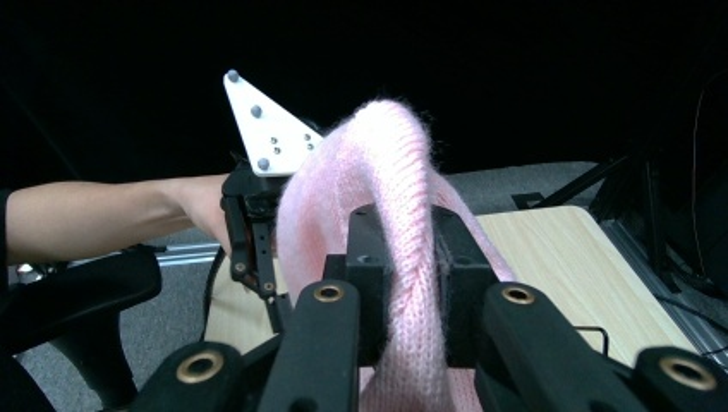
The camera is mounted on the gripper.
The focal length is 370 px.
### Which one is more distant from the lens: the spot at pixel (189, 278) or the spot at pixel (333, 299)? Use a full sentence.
Of the spot at pixel (189, 278) and the spot at pixel (333, 299), the camera is farther from the spot at pixel (189, 278).

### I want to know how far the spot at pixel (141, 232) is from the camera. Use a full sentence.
From the lens, the spot at pixel (141, 232) is about 0.381 metres away.

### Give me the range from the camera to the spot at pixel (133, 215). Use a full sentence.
The spot at pixel (133, 215) is at a depth of 0.368 metres.

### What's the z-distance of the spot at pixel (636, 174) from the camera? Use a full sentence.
The camera sees the spot at pixel (636, 174) at a depth of 1.294 metres.

